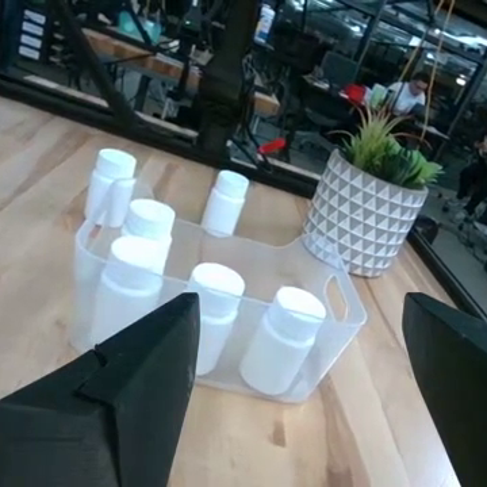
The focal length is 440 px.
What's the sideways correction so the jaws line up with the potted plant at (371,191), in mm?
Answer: 107 millimetres right.
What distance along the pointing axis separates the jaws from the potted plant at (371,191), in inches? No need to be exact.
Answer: 16 inches.
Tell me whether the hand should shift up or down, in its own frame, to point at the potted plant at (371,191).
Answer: Down.
